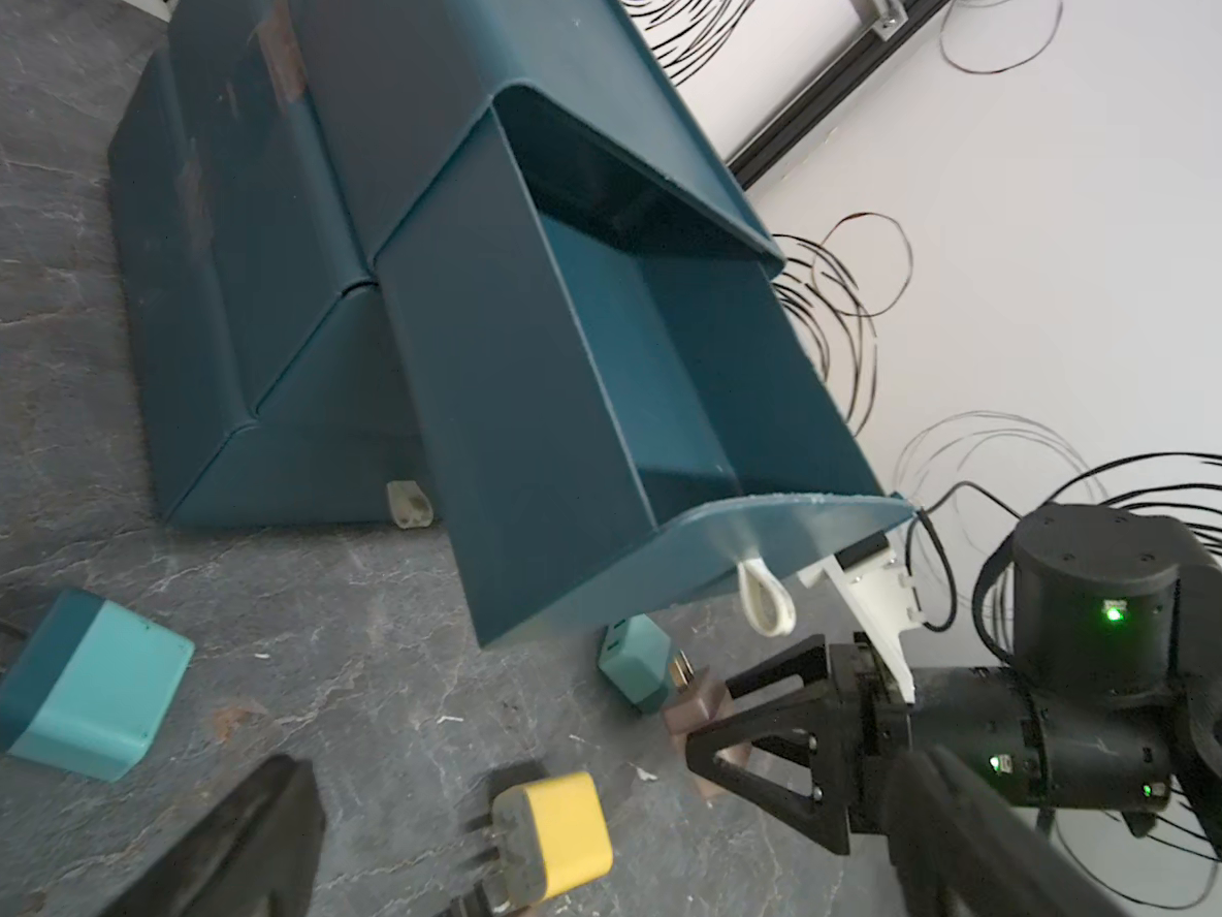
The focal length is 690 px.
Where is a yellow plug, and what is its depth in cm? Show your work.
Pixel: (551, 831)
Opposite edges: (501, 849), (606, 826)
Size in pixels = √((606 - 501)² + (849 - 826)²) = 107 px
Real size ≈ 4.8 cm
Distance = focal length × real size / size in pixels = 690 × 4.8 / 107 = 31.0 cm
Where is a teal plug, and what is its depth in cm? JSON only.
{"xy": [76, 706], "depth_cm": 20.5}
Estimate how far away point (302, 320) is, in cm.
22.3
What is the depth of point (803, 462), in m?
0.304
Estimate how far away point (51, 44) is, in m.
0.379
